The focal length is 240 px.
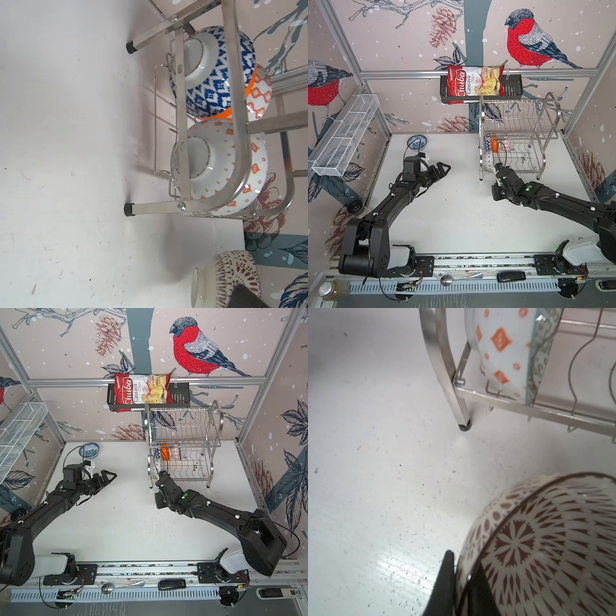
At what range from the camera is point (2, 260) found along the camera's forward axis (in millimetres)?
177

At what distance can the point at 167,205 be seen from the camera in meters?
0.282

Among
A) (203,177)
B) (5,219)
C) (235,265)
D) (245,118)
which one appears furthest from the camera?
(235,265)

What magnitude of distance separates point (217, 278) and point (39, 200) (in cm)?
22.9

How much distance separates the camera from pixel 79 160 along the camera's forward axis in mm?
260

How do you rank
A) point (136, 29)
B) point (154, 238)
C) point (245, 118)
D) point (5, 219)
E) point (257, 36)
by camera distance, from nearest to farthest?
1. point (5, 219)
2. point (245, 118)
3. point (154, 238)
4. point (136, 29)
5. point (257, 36)

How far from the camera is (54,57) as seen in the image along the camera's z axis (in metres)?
0.249

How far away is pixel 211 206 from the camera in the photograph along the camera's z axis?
0.841 ft

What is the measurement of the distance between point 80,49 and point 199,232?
38.6cm

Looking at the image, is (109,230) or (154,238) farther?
(154,238)

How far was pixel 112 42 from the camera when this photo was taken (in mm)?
342

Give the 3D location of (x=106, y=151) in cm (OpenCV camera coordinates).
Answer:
(-6.2, -0.3, 30.1)

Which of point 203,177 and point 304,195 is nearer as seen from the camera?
point 203,177

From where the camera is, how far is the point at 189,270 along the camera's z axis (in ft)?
1.469

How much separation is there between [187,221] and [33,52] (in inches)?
14.41

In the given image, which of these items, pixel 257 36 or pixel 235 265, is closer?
pixel 235 265

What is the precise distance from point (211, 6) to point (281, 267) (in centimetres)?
70.6

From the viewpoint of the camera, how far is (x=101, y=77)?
1.026ft

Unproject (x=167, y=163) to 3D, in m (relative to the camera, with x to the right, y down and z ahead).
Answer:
(0.019, 0.016, 0.432)

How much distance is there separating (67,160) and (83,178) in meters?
0.028

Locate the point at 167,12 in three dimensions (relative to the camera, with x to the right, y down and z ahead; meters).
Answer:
(0.022, -0.286, 0.542)

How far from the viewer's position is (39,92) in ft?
0.746

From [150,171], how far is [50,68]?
205 millimetres
